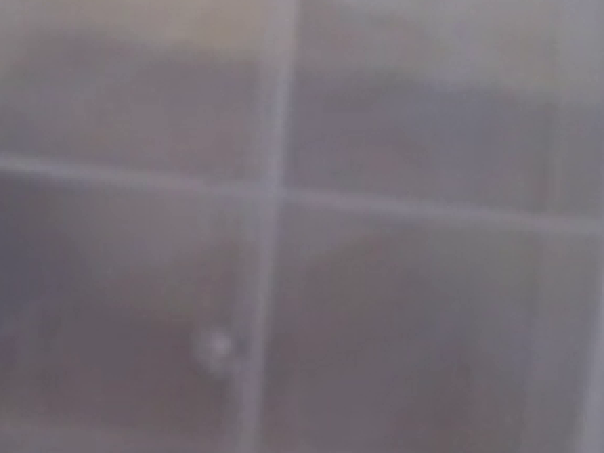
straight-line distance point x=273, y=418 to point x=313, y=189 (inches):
1
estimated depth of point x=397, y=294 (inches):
4
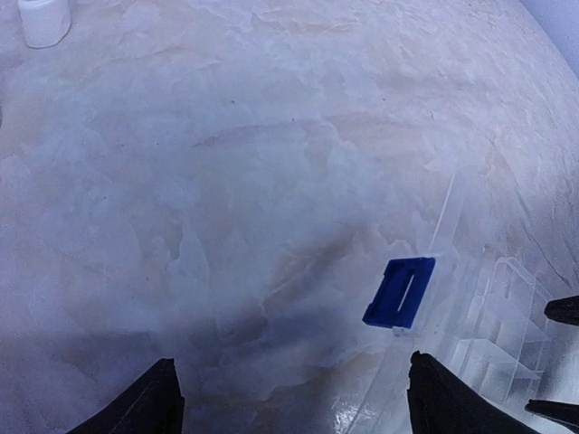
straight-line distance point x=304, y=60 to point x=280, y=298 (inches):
5
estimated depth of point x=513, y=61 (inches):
11
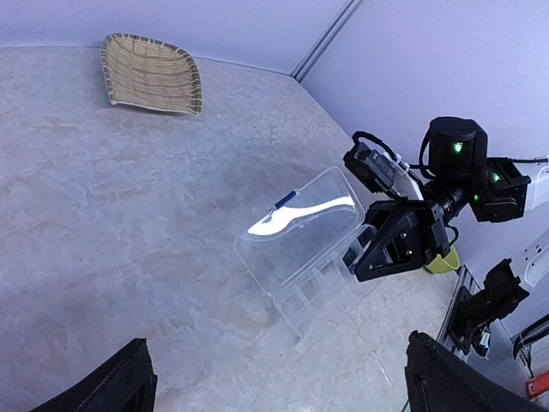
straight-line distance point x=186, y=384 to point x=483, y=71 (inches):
32
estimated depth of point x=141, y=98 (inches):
14
